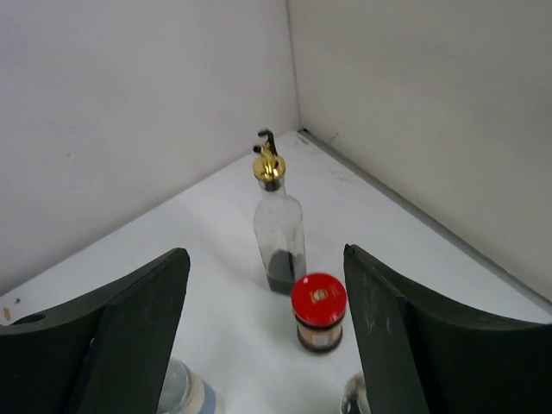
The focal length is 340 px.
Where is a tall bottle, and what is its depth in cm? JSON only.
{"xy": [279, 215], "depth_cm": 40.5}
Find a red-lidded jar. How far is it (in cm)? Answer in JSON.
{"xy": [319, 295], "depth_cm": 40.1}
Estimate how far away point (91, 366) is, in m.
0.074
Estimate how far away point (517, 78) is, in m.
0.392
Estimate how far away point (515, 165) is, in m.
0.449
